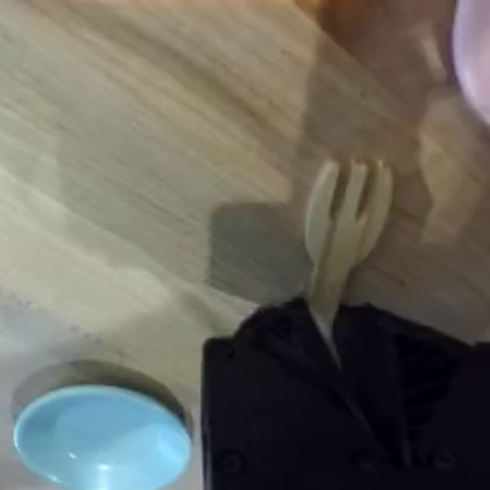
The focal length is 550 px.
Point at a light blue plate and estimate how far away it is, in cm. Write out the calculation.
Pixel: (101, 439)
Edges: (14, 441), (190, 441)
Size in pixels = 190 - 14 = 176 px
Real size ≈ 7.9 cm
Distance = focal length × real size / size in pixels = 550 × 7.9 / 176 = 24.7 cm
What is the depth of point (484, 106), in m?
0.148
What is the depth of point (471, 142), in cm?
16.6
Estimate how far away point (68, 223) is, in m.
0.186
